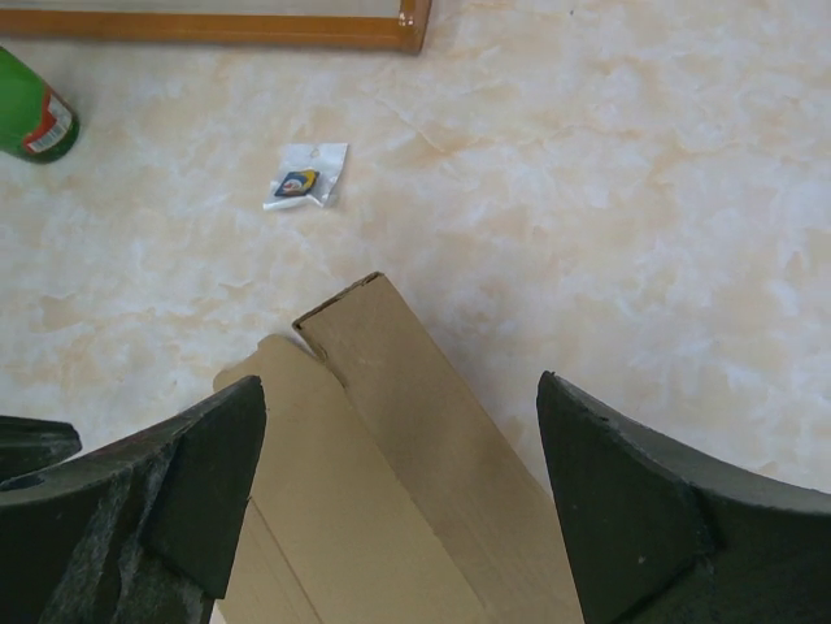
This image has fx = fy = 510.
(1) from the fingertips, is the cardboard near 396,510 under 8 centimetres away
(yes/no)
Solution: no
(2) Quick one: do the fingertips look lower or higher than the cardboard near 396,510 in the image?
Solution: higher
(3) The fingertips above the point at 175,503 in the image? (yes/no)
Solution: yes
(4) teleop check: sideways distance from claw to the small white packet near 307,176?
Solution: left 2.9 inches
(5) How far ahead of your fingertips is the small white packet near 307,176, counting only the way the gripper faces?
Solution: 9.2 inches
